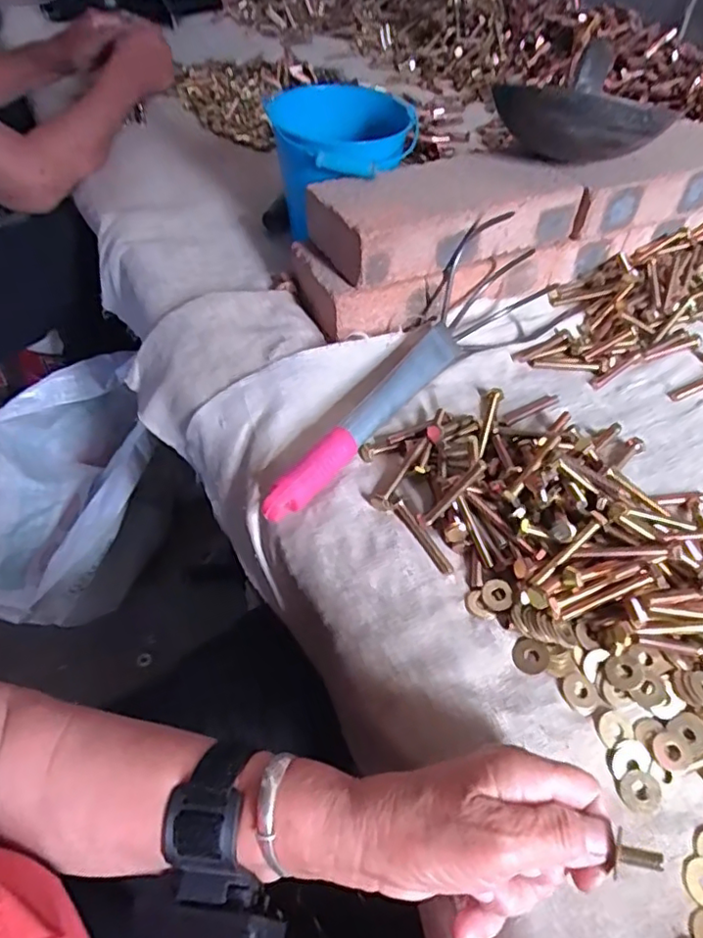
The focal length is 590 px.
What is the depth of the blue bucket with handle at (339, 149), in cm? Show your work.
Edges: (305, 85), (305, 240)
Actual span: about 16.1 cm
Span in pixels = 240 - 85 = 155 px
Distance = focal length * actual span / span in pixels = 590 * 16.1 / 155 = 61.3 cm
